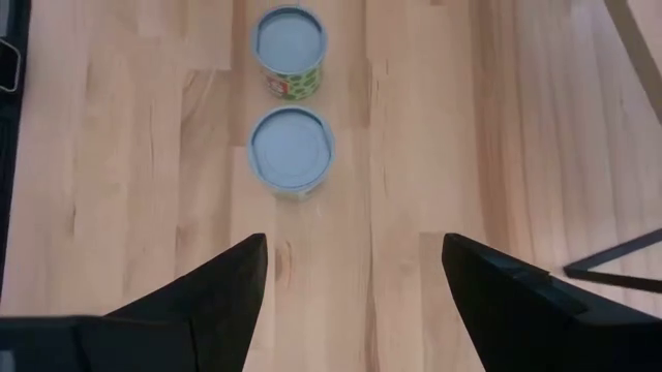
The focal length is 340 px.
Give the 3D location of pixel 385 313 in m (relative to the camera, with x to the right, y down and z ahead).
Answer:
(0.056, 0.122, 0.322)

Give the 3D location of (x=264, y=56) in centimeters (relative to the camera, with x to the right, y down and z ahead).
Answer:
(-5.3, -11.2, 28.4)

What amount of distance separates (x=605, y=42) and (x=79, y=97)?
1.830 feet

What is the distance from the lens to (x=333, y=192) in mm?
330

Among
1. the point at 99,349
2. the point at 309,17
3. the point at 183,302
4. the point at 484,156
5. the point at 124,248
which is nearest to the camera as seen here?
the point at 99,349

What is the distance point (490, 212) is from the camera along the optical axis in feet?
1.115

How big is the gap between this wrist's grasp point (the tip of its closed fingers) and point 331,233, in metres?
0.218

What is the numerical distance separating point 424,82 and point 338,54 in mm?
94

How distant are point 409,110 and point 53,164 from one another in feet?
1.147

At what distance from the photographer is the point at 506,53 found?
35.9 centimetres

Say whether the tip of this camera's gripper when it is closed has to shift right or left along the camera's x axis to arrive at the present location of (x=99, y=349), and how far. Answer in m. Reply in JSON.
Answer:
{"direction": "left", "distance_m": 0.036}

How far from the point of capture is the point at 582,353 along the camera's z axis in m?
0.056

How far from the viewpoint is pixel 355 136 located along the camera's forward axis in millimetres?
337

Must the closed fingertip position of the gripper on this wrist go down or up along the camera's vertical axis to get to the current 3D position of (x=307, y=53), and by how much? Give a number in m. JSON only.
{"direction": "up", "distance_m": 0.134}

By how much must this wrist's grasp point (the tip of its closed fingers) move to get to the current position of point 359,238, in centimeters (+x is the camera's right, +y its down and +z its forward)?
(2.1, 3.1, 21.8)

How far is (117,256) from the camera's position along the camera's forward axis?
12.17 inches

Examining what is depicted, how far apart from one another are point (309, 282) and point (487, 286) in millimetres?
253

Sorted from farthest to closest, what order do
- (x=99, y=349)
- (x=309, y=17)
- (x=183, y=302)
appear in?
1. (x=309, y=17)
2. (x=183, y=302)
3. (x=99, y=349)

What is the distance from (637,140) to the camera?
35.8 centimetres

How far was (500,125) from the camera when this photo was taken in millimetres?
350

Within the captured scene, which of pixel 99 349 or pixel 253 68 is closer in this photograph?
pixel 99 349

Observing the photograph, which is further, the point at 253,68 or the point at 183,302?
the point at 253,68

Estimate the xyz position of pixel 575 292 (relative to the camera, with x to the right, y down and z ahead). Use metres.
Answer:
(0.050, 0.021, 0.067)

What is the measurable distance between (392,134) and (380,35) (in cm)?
10.8

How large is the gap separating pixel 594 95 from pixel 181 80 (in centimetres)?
43.7

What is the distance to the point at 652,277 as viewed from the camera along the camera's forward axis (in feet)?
1.117

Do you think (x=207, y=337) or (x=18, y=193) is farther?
(x=18, y=193)
